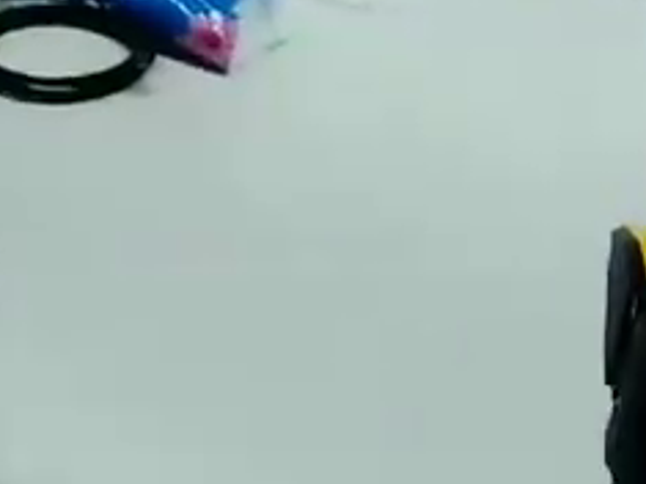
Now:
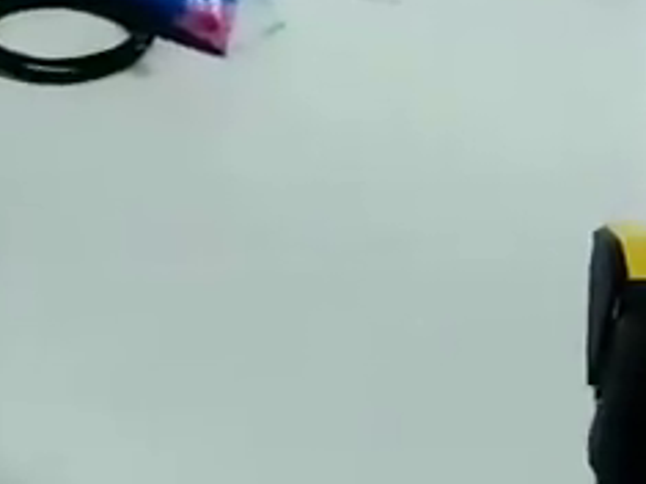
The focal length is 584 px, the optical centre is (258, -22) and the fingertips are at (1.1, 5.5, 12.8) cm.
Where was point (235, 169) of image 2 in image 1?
[240, 187]
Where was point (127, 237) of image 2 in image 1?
[131, 258]
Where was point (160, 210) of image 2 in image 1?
[165, 230]
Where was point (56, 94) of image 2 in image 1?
[56, 113]
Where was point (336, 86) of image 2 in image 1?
[341, 102]
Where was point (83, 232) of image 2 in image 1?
[85, 252]
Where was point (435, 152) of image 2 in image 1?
[444, 166]
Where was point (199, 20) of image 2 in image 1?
[201, 38]
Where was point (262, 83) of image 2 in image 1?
[265, 97]
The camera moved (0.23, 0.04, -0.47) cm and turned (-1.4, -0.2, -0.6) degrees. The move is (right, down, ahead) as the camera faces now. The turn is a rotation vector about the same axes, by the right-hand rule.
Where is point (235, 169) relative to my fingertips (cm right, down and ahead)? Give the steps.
Same point in image 1: (240, 187)
Lens distortion: small
With the camera's turn undone = (240, 187) rotated by (1.4, 0.2, 0.6) degrees = (240, 171)
Shift in x = 240 - 235 = 5 px, too small to triangulate
Depth: about 26.9 cm
Right of the camera: about -1.1 cm
Down from the camera: about 9.1 cm
From the fingertips = (right, down, depth) - fingertips = (-1.1, 9.1, 26.9) - (1.1, 5.5, 12.8) = (-2.2, 3.6, 14.1) cm
Between the fingers? no
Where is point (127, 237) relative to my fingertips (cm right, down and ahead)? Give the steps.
Same point in image 1: (131, 258)
Lens distortion: too large to triangulate
Depth: about 20.9 cm
Right of the camera: about -5.1 cm
Down from the camera: about 10.2 cm
From the fingertips = (right, down, depth) - fingertips = (-5.1, 10.2, 20.9) - (1.1, 5.5, 12.8) = (-6.2, 4.7, 8.1) cm
Between the fingers? no
